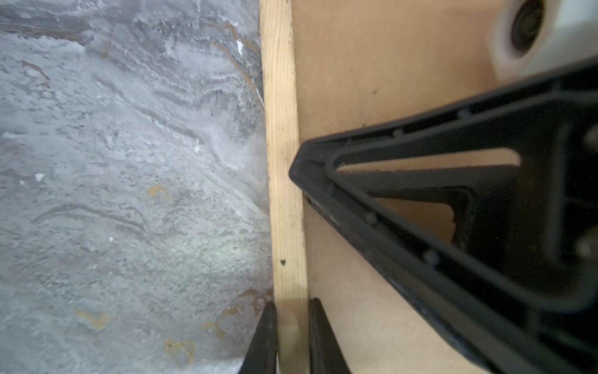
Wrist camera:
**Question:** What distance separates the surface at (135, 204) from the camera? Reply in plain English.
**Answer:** 10.2 cm or so.

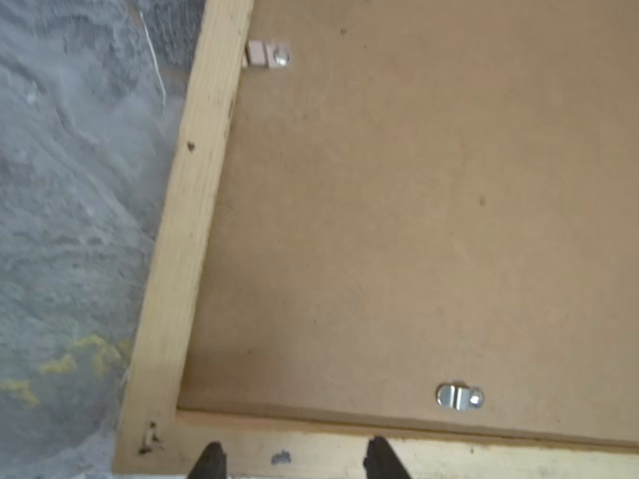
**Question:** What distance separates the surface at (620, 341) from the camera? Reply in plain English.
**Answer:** 19.2 cm or so.

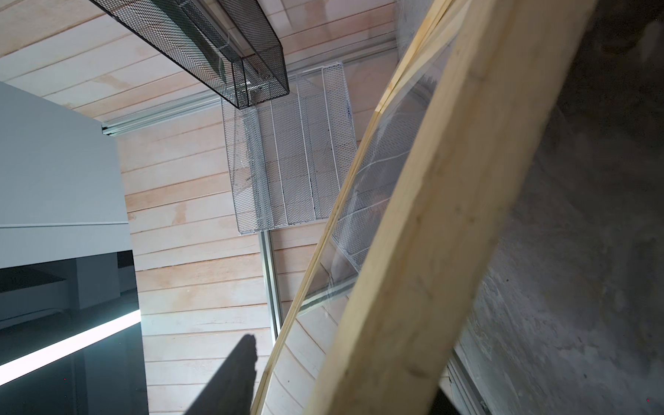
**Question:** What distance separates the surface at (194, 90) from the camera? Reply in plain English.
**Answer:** 72.0 cm or so.

